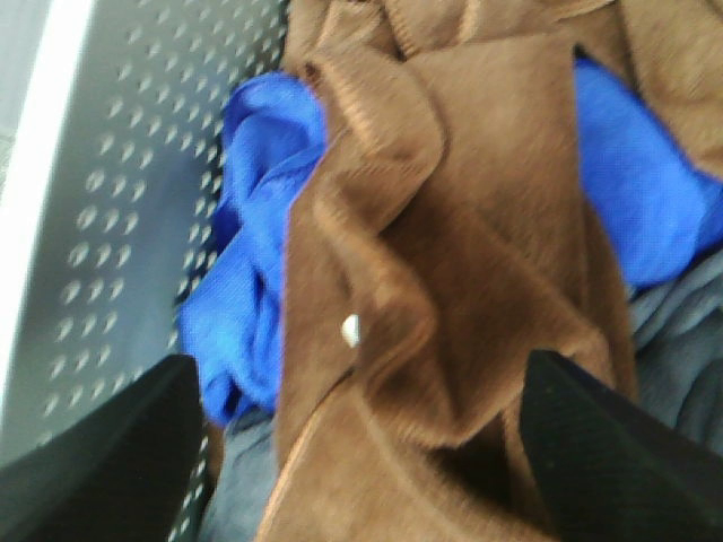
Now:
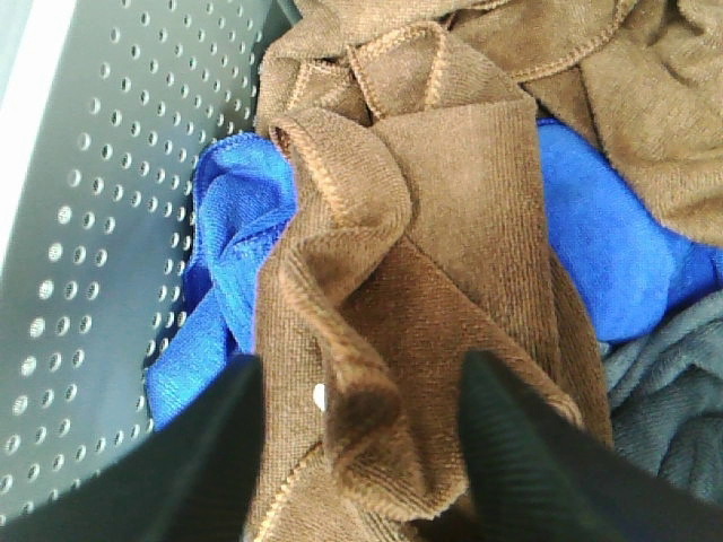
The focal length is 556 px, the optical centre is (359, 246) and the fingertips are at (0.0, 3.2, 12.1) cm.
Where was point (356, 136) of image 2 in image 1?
[388, 71]
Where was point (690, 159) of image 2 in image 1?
out of view
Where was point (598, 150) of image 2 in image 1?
[633, 90]
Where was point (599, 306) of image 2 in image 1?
[628, 248]
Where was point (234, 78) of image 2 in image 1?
[262, 17]
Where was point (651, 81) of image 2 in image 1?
[691, 17]
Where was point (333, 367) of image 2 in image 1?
[370, 288]
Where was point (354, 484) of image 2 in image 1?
[384, 408]
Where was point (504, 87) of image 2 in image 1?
[541, 21]
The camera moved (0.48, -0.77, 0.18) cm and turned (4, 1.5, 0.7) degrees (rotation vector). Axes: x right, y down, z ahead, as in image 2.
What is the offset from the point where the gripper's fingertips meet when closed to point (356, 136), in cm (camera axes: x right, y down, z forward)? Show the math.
In image 1: (388, 71)
Lens distortion: small
Without the rotation = (388, 71) rotated by (-4, -1.5, -0.7) degrees = (371, 113)
Parallax in y = 113 − 136 = -23 px
Pixels from centre = 113 − 246 = -133 px
Depth = (focal length × move down − pixels from centre × move ahead) / parallax = (556 × (-0.77) − (-133) × 0.18) / (-23) = (-428.12 − (-23.94)) / (-23) = -404.18 / (-23) = 17.6 cm
Right of the camera = (x − centre x) × depth / focal length = (356 − 359) × 17.6 / 556 = -0.1 cm
Down from the camera = (y − centre y) × depth / focal length = (136 − 246) × 17.6 / 556 = -3.5 cm
Offset = (right, down, depth) − fingertips = (-0.1, -3.5, 17.6) − (0.0, 3.2, 12.1) = (-0.1, -6.7, 5.5) cm
If I closed now, would that point be between the fingertips? no
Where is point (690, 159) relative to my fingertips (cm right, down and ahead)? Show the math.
In image 1: out of view, so can't triangulate
Depth by eye ≈ 19.3 cm
Right of the camera = (x − centre x) × depth / focal length = (690 − 359) × 19.3 / 556 = 11.5 cm
Down from the camera = (y − centre y) × depth / focal length = (159 − 246) × 19.3 / 556 = -3.0 cm
Offset = (right, down, depth) − fingertips = (11.5, -3.0, 19.3) − (0.0, 3.2, 12.1) = (11.5, -6.2, 7.2) cm
If I closed now, would that point be between the fingertips? no
